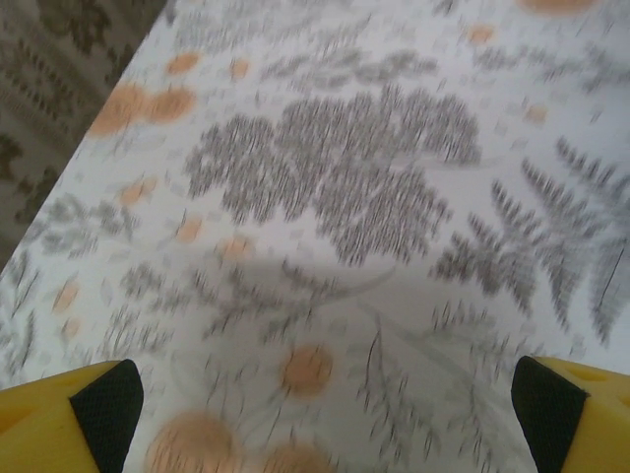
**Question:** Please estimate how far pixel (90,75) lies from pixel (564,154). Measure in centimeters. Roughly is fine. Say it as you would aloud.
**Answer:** thirty-five centimetres

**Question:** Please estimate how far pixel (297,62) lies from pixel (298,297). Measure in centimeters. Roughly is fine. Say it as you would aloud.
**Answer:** fifteen centimetres

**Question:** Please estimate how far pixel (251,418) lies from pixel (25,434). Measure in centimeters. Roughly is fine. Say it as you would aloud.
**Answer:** ten centimetres

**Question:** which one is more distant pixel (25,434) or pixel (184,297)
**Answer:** pixel (184,297)

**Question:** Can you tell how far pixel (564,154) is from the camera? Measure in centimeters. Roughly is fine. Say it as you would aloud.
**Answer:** seventeen centimetres

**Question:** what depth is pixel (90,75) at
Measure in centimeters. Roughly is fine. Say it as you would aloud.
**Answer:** thirty-two centimetres

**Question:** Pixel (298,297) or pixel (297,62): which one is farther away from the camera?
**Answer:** pixel (297,62)

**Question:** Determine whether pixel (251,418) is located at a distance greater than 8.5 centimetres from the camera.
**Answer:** yes

